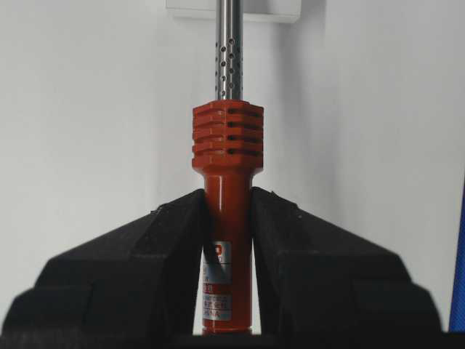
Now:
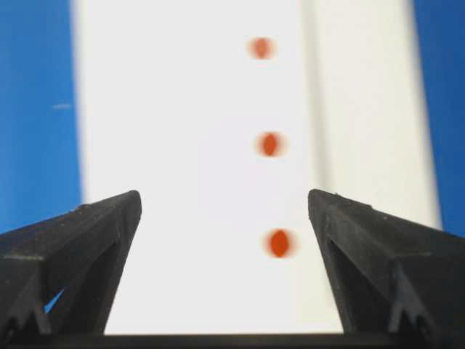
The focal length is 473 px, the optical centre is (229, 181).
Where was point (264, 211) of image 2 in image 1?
out of view
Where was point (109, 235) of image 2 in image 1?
on the gripper
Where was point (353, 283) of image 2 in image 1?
on the gripper
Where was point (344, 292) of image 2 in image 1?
on the gripper
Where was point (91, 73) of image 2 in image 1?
out of view
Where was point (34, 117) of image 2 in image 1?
out of view
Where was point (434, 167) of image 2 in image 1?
out of view
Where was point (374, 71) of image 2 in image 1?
out of view
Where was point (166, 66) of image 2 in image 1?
out of view
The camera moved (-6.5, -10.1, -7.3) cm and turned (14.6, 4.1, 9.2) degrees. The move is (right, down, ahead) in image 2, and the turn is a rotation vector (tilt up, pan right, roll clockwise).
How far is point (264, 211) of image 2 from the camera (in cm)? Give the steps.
Match in image 1: out of view, so can't triangulate
Depth by eye ≈ 29.3 cm
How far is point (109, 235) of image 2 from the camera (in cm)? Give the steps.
Match in image 1: it moves with the camera, so can't triangulate
Depth by eye ≈ 12.9 cm
